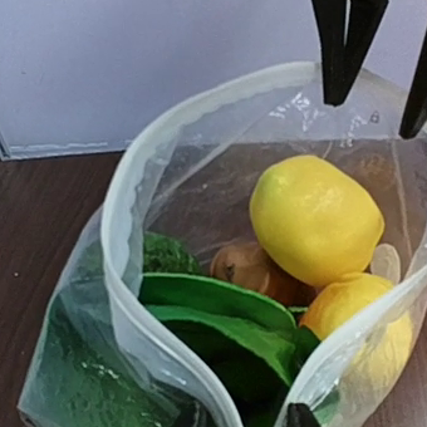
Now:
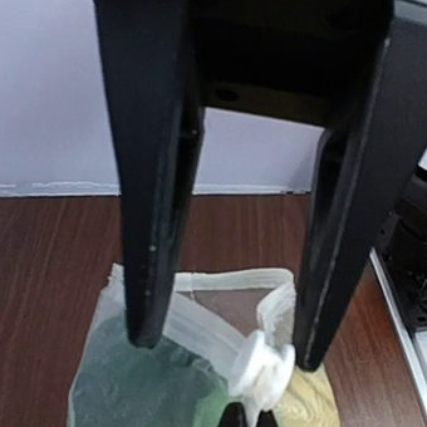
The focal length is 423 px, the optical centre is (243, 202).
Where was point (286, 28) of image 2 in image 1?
moved
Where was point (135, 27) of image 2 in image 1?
moved
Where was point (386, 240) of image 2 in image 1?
out of view
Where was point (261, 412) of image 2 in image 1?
moved
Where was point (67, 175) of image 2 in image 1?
hidden
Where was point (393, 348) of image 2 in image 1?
out of view
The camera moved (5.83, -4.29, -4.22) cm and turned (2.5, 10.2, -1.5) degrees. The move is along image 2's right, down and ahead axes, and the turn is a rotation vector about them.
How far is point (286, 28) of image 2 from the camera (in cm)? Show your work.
Match in image 1: it moved, so can't triangulate
Depth ≈ 8.7 cm
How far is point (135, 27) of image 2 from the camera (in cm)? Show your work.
Match in image 1: it moved, so can't triangulate
Depth ≈ 7.3 cm
